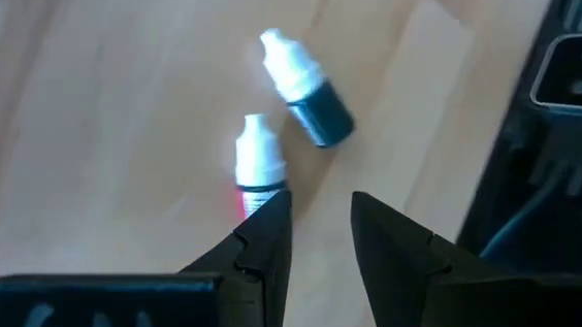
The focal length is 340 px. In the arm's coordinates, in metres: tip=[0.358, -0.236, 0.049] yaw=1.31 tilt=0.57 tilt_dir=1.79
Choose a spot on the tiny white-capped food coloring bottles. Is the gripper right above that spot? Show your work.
Tiny white-capped food coloring bottles: at (259, 162)
Spot straight below the gripper: (278, 188)
Offset right in the picture ≈ -0.015 m
Offset up in the picture ≈ 0.014 m
Picture right, in the arm's axes = (cos(yaw), sin(yaw)) = (cos(1.31), sin(1.31)) = (0.258, 0.966)
Picture up, in the arm's axes = (-sin(yaw), cos(yaw)) = (-0.966, 0.258)
Move = offset right × picture right + offset up × picture up = -0.015 × (0.258, 0.966) + 0.014 × (-0.966, 0.258) = (-0.017, -0.011) m
New position = tip + move = (0.358, -0.236) + (-0.017, -0.011) = (0.341, -0.247) m
Length of the move = √((-0.017)² + (-0.011)²) = 0.02025 m
Lined up (within 0.02 m)? 0.02025 ≥ 0.02, so no
